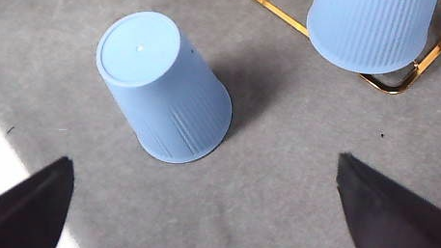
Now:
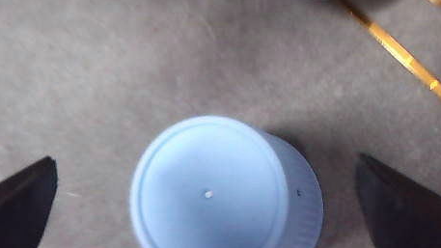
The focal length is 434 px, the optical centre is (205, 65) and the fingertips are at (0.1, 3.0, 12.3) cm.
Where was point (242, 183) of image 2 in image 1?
[158, 40]
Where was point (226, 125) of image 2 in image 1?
[150, 17]
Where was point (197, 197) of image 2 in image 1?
[133, 50]
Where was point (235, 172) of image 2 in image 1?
[154, 36]
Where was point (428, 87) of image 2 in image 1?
[294, 28]
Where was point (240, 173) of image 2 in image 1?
[156, 36]
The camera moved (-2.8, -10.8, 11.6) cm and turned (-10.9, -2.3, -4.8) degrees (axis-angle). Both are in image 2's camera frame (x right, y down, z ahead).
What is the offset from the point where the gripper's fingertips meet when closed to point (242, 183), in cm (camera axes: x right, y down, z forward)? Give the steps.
In image 1: (158, 40)
Lens distortion: small
With the camera's turn undone = (158, 40) rotated by (10.9, 2.3, 4.8) degrees = (180, -48)
Disparity in y = -48 - 183 = -231 px
Pixels from centre = -48 - 65 = -113 px
Depth = (focal length * move down - pixels from centre * move ahead) / disparity = (434 * (-10.8) - (-113) * 11.6) / (-231) = (-4687.2 - (-1310.8)) / (-231) = -3376.4 / (-231) = 14.6 cm
Right of the camera = (x - centre x) * depth / focal length = (242 - 205) * 14.6 / 434 = 1.2 cm
Down from the camera = (y - centre y) * depth / focal length = (183 - 65) * 14.6 / 434 = 4.0 cm
From the fingertips = (right, down, depth) - fingertips = (1.2, 4.0, 14.6) - (0.1, 3.0, 12.3) = (1.1, 1.0, 2.3) cm
Between the fingers? no
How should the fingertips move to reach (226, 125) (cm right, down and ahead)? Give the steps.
In image 1: (150, 17)
Lens distortion: small
With the camera's turn undone = (150, 17) rotated by (10.9, 2.3, 4.8) degrees = (174, -73)
Disparity in y = -73 - 125 = -198 px
Pixels from centre = -73 - 65 = -138 px
Depth = (focal length * move down - pixels from centre * move ahead) / disparity = (434 * (-10.8) - (-138) * 11.6) / (-198) = (-4687.2 - (-1600.8)) / (-198) = -3086.4 / (-198) = 15.6 cm
Right of the camera = (x - centre x) * depth / focal length = (226 - 205) * 15.6 / 434 = 0.8 cm
Down from the camera = (y - centre y) * depth / focal length = (125 - 65) * 15.6 / 434 = 2.2 cm
From the fingertips = (right, down, depth) - fingertips = (0.8, 2.2, 15.6) - (0.1, 3.0, 12.3) = (0.7, -0.8, 3.3) cm
Between the fingers? no
